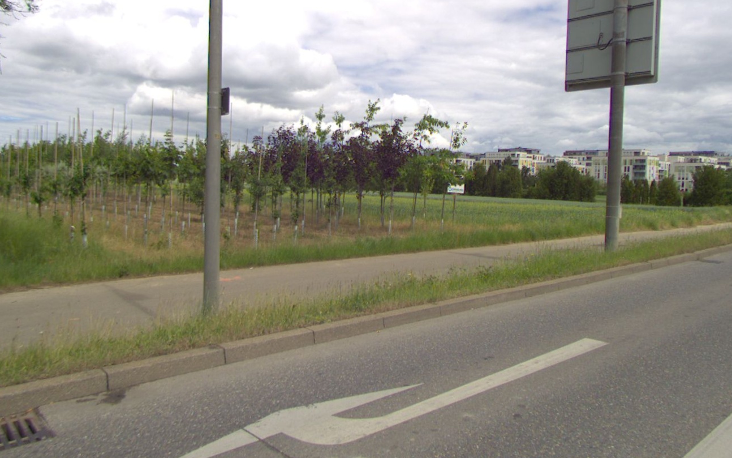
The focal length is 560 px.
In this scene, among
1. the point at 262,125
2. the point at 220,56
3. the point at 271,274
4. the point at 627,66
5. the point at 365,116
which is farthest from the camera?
the point at 365,116

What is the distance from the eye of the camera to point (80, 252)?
1342 cm

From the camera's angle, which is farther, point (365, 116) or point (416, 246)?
point (365, 116)

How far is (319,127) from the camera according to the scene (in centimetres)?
3174

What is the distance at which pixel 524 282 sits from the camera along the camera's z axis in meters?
8.72

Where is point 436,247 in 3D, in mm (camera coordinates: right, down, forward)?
(2337, 580, 19338)

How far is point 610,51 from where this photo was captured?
14479 millimetres

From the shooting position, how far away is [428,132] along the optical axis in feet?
87.5

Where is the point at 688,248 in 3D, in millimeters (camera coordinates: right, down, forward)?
(7519, 410, 14020)

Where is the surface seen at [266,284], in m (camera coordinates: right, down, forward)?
(-1.98, 1.05, 11.02)

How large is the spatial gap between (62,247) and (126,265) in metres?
3.35

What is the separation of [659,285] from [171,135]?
1861cm

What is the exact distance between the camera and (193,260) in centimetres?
1286

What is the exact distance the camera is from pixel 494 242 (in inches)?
866

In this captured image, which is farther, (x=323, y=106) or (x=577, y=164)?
(x=577, y=164)

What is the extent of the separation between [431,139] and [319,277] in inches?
615

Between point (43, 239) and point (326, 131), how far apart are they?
19.5 m

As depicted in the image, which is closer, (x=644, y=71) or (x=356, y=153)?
(x=644, y=71)

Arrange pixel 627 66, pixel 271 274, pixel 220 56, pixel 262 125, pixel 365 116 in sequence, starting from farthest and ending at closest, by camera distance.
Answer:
pixel 365 116, pixel 262 125, pixel 627 66, pixel 271 274, pixel 220 56

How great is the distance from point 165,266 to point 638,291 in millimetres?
9134

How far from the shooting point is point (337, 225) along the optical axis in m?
27.3

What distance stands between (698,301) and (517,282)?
2.35 metres

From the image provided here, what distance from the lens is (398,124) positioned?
2428 centimetres
